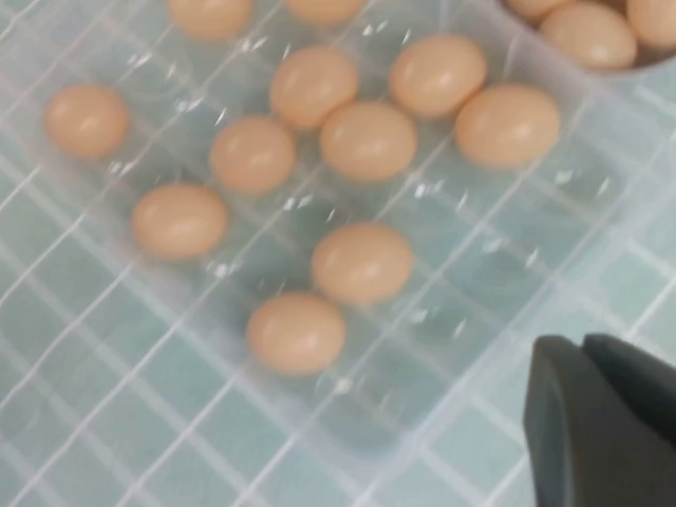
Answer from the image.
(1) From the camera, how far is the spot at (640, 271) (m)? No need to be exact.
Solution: 0.34 m.
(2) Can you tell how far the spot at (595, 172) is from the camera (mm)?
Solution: 357 mm.
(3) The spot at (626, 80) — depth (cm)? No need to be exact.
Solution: 33 cm.
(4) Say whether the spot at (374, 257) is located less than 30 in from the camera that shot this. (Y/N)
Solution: Y.
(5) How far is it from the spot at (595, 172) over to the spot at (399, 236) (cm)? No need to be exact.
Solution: 12 cm.
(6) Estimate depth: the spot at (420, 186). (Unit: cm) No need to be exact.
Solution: 37 cm.
